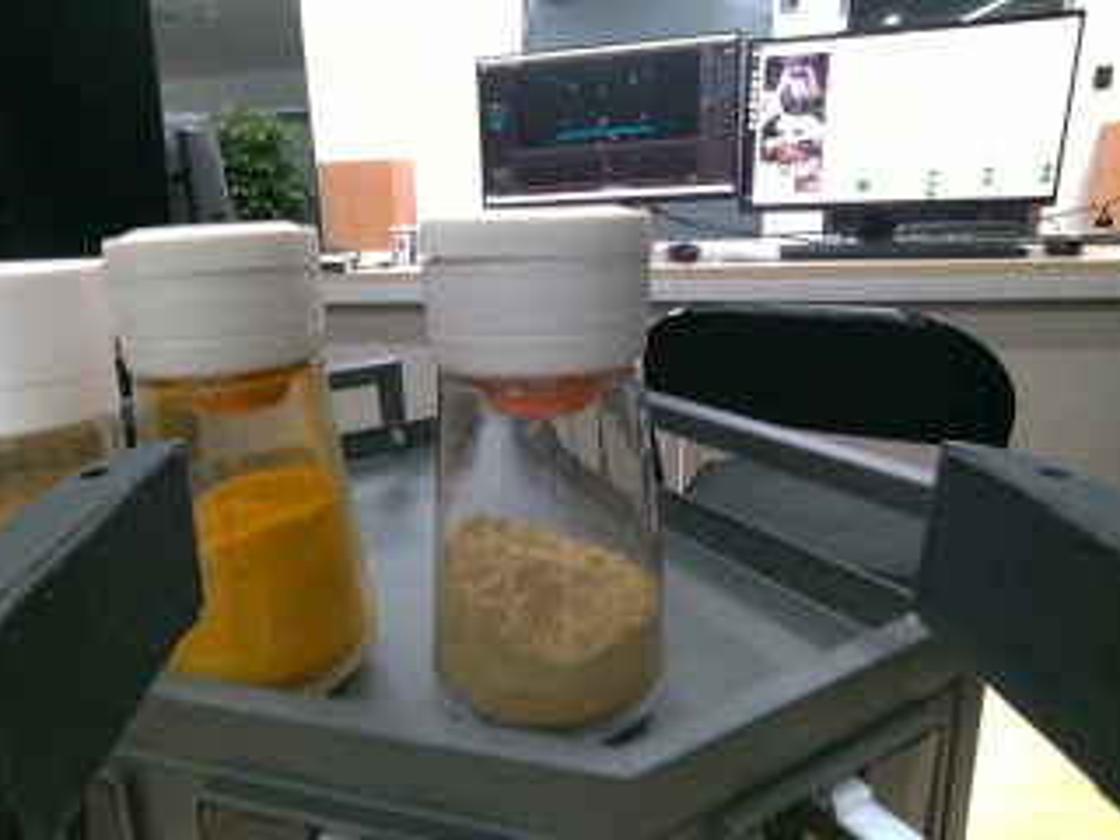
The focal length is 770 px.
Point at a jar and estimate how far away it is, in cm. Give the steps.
Position in the image: (551, 645)
Opposite edges: (440, 477), (650, 471)
Apparent size = √((650 - 440)² + (477 - 471)²) = 210 px
Physical size ≈ 5.8 cm
Distance from the camera = focal length × physical size / apparent size = 770 × 5.8 / 210 = 21.3 cm
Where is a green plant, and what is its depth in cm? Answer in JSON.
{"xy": [267, 183], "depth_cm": 395.0}
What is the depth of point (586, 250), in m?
0.188
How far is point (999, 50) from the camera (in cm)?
143.3
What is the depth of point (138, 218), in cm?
143.6
